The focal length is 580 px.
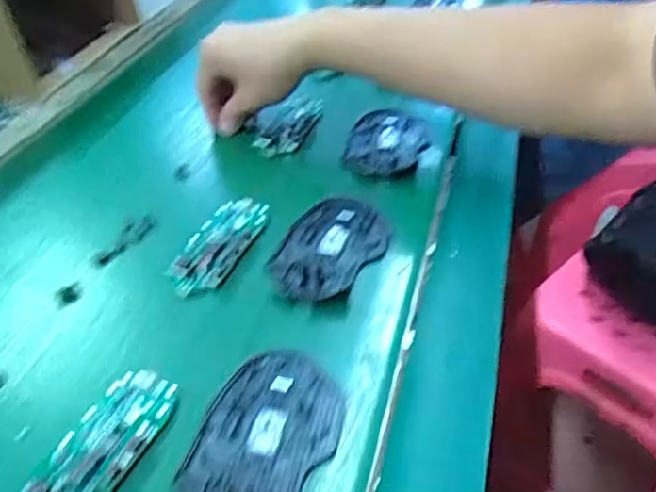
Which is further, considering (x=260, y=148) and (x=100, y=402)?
(x=260, y=148)

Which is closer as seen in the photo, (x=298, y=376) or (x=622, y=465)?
(x=298, y=376)

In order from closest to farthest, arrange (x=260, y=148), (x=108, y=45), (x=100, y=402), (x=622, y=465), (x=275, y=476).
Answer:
(x=275, y=476) → (x=100, y=402) → (x=260, y=148) → (x=108, y=45) → (x=622, y=465)

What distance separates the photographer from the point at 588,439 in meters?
1.097

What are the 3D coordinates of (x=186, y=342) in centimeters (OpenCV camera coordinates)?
(-9.0, 6.1, 36.5)

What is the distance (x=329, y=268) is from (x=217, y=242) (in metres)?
0.088

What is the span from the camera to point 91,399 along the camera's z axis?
33.3cm

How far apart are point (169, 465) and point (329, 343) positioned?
0.375ft

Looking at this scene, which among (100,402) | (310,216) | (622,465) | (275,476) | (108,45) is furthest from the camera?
(622,465)

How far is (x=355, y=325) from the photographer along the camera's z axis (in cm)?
36.7

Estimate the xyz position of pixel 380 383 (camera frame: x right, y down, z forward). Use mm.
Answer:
(30, 80, 334)

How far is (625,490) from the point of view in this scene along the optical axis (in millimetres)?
1066

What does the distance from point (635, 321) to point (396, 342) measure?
0.494 m

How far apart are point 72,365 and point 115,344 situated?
2.7cm

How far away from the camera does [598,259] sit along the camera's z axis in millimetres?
764

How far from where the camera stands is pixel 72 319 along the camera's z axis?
1.269ft

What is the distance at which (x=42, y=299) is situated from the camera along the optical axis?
1.321ft

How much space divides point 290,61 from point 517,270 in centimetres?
77.1

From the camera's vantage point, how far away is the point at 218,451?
302 mm

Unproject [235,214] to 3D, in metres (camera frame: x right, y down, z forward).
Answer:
(-0.073, -0.025, 0.455)

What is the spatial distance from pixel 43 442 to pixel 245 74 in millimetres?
325

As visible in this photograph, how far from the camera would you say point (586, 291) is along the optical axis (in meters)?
0.751

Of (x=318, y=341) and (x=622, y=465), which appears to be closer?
(x=318, y=341)
